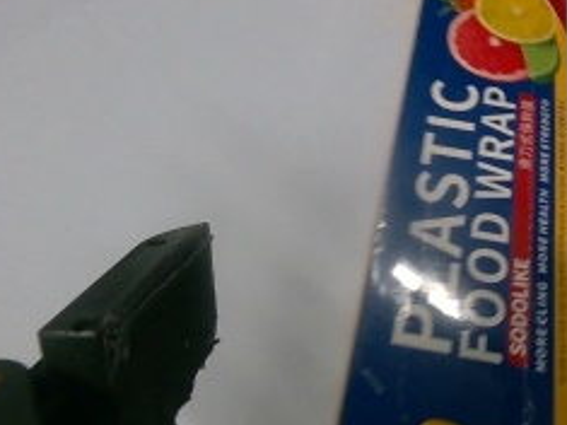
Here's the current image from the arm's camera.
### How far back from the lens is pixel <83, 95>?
roughly 23.0 centimetres

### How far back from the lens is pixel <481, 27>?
roughly 17.1 centimetres

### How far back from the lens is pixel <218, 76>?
roughly 23.4 centimetres

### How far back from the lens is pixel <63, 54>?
roughly 24.1 centimetres

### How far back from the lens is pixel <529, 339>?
roughly 11.7 centimetres

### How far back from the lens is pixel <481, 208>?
roughly 13.5 centimetres

